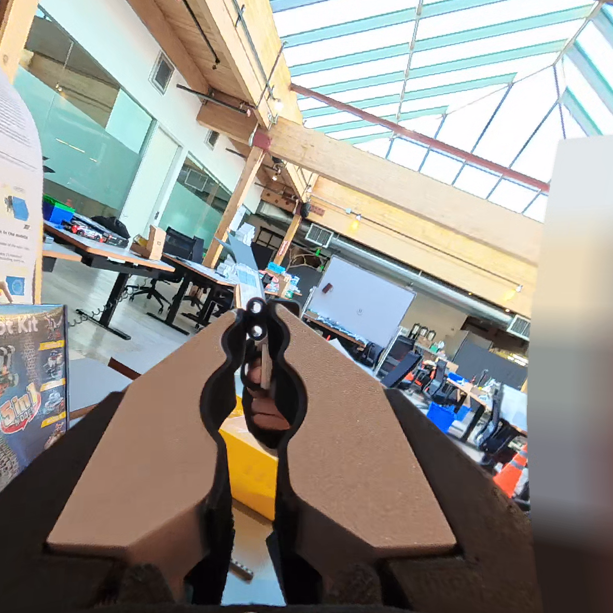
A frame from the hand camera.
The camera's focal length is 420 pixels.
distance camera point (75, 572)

2.1 inches

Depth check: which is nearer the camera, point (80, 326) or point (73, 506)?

point (73, 506)

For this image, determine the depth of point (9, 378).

15.3 inches

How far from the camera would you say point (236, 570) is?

20.1 inches

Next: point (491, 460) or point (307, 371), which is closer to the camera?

point (307, 371)

